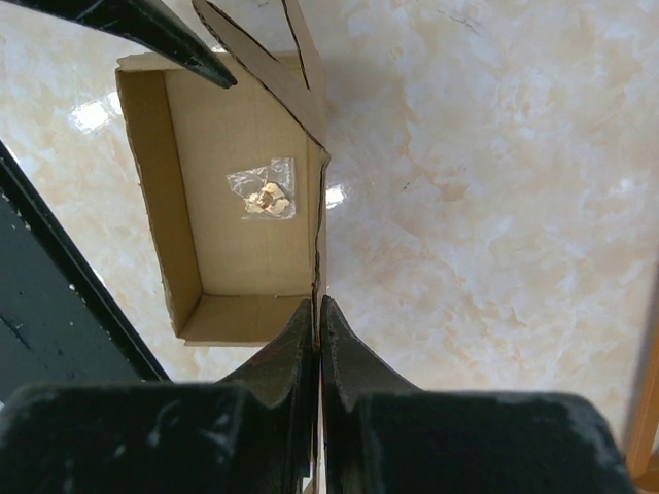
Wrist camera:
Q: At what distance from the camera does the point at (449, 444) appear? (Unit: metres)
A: That's 0.031m.
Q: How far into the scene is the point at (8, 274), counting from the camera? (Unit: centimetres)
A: That's 29.9cm.
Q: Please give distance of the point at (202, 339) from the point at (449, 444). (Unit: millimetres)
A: ~273mm
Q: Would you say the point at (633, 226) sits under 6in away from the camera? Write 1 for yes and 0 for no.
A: 0
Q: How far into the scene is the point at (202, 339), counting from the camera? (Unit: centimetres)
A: 28.1cm from the camera.
